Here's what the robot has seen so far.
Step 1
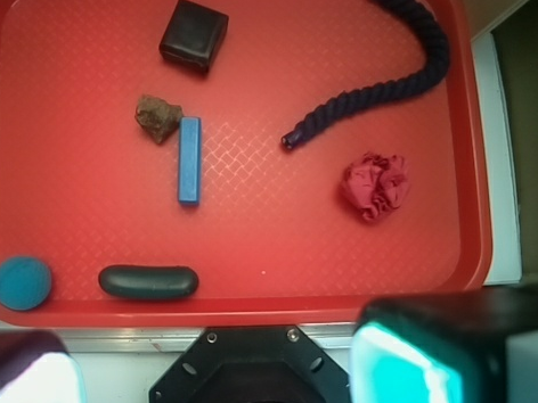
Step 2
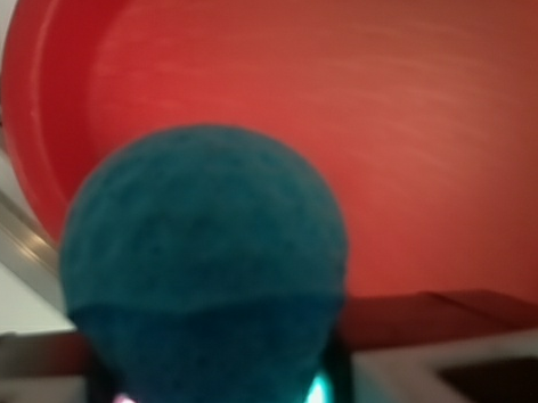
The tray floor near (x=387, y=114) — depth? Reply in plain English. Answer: The depth is 12 cm.
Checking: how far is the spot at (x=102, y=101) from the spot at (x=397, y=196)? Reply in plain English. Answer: My estimate is 9 cm.
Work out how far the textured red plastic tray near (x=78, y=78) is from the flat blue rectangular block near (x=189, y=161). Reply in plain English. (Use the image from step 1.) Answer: I get 13 cm.
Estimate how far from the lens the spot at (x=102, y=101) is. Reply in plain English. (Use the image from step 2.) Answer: 11 cm or so.
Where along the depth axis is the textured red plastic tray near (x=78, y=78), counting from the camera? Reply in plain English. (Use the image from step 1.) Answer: 30 cm.
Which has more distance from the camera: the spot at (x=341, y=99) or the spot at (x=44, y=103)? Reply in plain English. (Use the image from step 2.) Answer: I think the spot at (x=341, y=99).
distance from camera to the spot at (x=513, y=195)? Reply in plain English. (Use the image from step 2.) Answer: It's 12 cm away.
